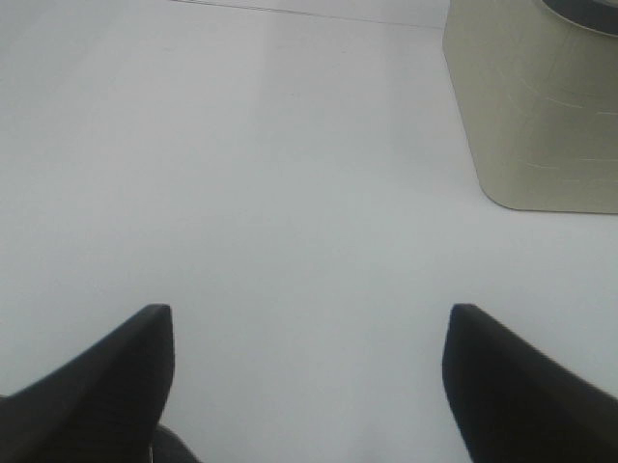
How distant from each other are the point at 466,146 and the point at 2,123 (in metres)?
0.45

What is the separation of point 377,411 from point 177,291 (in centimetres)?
16.0

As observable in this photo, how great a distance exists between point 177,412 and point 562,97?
1.016 ft

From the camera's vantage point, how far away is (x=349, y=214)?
40.4 centimetres

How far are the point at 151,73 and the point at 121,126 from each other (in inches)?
3.73

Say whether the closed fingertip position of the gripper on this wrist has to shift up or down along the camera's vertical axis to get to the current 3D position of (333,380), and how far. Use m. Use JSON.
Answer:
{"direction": "down", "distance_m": 0.074}

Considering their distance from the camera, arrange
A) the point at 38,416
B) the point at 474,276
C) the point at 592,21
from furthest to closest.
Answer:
the point at 474,276 > the point at 592,21 > the point at 38,416

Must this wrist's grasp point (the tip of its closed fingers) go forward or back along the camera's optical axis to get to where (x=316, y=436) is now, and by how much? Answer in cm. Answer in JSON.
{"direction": "forward", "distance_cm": 16.6}

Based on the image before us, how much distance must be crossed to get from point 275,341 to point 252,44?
1.288 ft

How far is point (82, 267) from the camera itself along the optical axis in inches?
14.26

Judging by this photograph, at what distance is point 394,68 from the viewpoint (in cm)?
55.6

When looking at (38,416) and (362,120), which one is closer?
(38,416)

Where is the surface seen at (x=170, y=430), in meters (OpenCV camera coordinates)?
(-0.081, 0.127, 0.285)

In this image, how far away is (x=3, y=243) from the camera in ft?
1.24

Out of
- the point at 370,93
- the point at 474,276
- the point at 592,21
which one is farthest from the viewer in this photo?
the point at 370,93

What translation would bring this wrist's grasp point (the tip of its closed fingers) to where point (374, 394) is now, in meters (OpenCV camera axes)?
(0.040, 0.081, 0.182)

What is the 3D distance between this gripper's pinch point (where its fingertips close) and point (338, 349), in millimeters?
211

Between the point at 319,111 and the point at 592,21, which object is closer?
the point at 592,21

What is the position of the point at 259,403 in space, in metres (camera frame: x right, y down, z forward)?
(-0.031, 0.116, 0.298)

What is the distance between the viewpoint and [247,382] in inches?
12.07

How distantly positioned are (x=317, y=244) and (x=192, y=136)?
6.97 inches

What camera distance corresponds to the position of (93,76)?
532 mm

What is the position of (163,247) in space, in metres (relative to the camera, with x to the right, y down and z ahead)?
(-0.113, 0.025, 0.377)

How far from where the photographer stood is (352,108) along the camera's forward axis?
19.78 inches

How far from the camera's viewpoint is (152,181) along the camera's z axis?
425 millimetres

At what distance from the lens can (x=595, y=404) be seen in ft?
0.25

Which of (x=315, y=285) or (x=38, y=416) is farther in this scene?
(x=315, y=285)
